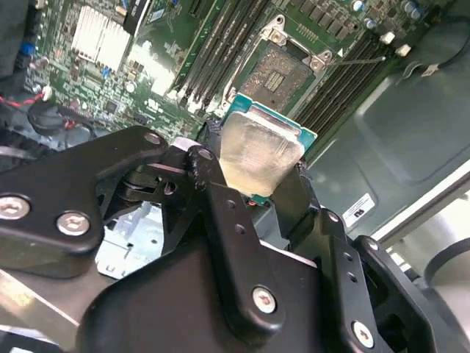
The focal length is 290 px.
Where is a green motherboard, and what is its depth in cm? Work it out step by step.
Pixel: (165, 76)
Opposite edges: (31, 70), (386, 70)
Span in pixels = 386 - 31 = 355 px
Real span ≈ 34.9 cm
Depth = focal length · real span / span in pixels = 290 · 34.9 / 355 = 28.5 cm
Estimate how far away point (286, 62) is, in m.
0.276
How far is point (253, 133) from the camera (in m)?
0.139
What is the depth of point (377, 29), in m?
0.248
